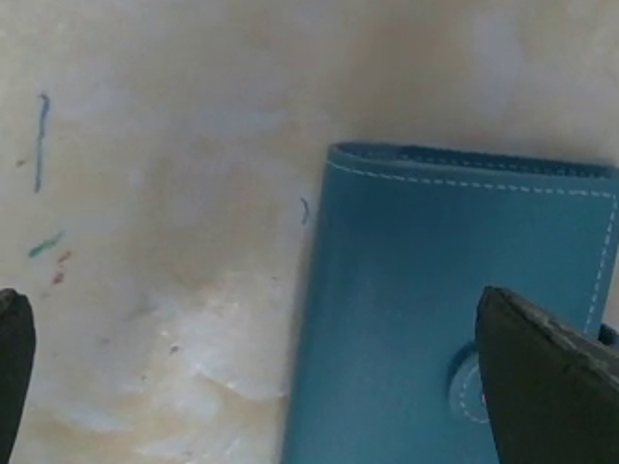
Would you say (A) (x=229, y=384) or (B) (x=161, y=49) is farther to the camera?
(A) (x=229, y=384)

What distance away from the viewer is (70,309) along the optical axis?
20.6 cm

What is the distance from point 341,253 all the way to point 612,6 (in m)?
0.089

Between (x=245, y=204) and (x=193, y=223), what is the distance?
0.55 inches

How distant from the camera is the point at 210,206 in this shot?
201mm

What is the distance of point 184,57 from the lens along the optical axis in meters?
0.189

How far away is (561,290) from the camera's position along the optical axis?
20.3cm

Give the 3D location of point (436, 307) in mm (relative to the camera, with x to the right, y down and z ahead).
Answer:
(31, 18, 200)

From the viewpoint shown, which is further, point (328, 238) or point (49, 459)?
point (49, 459)

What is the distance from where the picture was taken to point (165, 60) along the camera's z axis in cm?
18.8

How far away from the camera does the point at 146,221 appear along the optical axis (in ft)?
0.658

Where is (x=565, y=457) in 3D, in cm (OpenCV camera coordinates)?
(3.4, 3.0, 11.0)

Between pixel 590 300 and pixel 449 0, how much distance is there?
0.276ft

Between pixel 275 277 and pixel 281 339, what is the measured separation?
0.018 metres

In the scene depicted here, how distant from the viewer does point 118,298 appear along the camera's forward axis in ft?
0.676

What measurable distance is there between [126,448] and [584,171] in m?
0.140

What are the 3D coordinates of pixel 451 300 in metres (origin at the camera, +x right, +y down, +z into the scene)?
(0.034, 0.016, 0.200)

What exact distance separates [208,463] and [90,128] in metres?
0.097

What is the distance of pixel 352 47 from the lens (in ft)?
0.631

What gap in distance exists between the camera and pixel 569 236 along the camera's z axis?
198 mm
